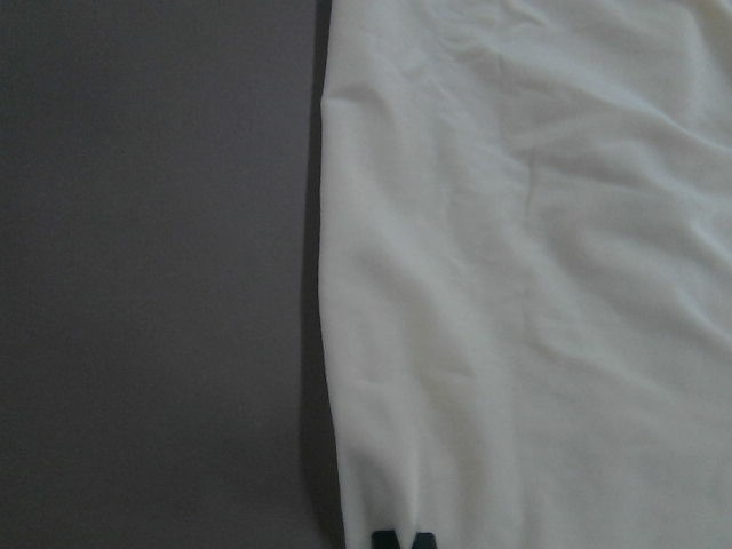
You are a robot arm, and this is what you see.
Question: What's the distance to the spot at pixel 619,378 from the camera position (metres)? A rough figure will do.
Answer: 0.19 m.

Question: What's the distance to the spot at pixel 227,450 from the camera position (metres)? A rough figure will do.
Answer: 0.16 m.

Question: What's the distance to the spot at pixel 443,440 from the camera position (metres)? A rough figure will do.
Answer: 0.16 m.

Question: What's the distance to the spot at pixel 626,389 from the camera position (metres)? A rough figure will do.
Answer: 0.19 m.

Question: What's the distance to the spot at pixel 508,373 from the camera position (metres)? A rough figure will do.
Answer: 0.18 m.

Question: What's the distance to the spot at pixel 445,289 from the camera position (metres)? A rough figure will do.
Answer: 0.18 m.

Question: So how far away from us is the spot at pixel 134,152 in this picture (metres)? A rough figure will do.
Answer: 0.17 m.

